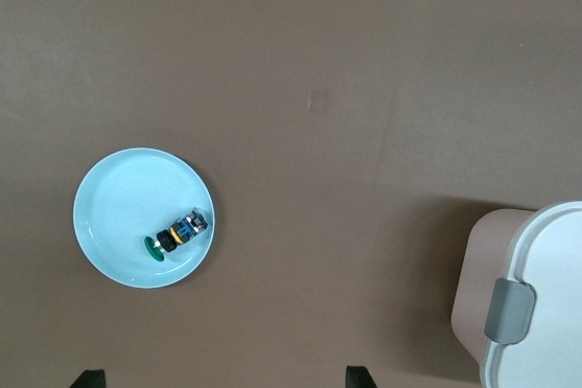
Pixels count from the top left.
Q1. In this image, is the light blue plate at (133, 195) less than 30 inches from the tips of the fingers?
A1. yes

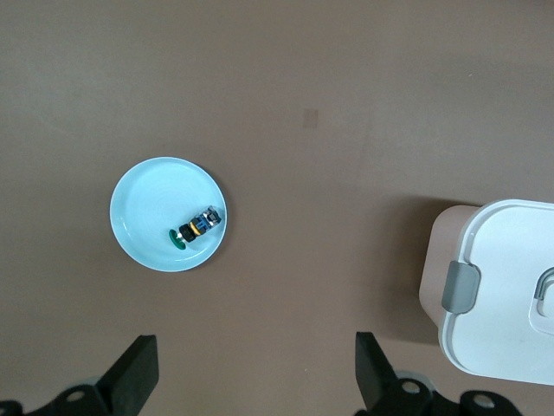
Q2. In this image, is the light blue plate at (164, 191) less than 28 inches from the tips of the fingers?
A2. yes

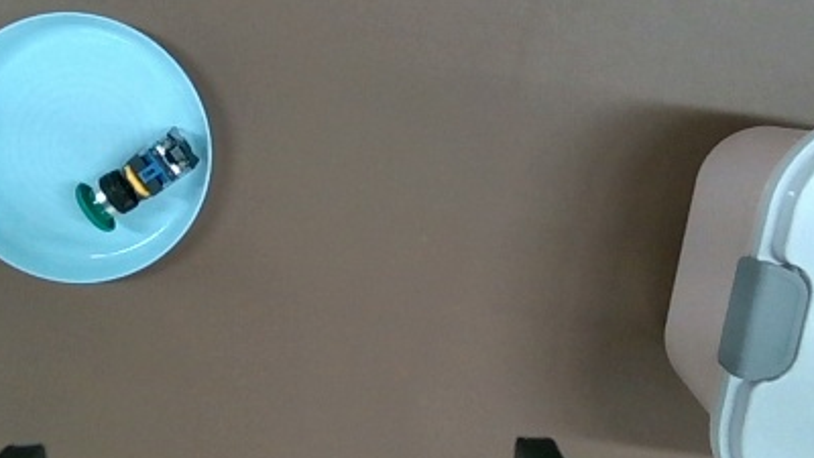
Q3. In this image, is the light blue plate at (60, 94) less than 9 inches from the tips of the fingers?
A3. no

